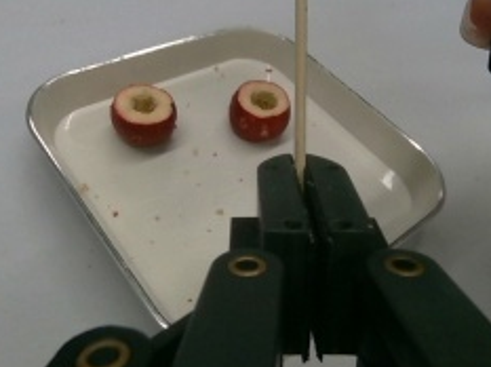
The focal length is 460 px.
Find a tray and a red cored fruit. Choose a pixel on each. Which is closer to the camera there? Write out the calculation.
Tray: at (161, 197), depth: about 19.5 cm
Red cored fruit: at (260, 104), depth: about 22.4 cm
Comparison: 19.5 < 22.4
Answer: tray
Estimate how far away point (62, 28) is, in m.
0.263
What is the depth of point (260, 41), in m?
0.268
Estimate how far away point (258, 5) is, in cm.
32.4
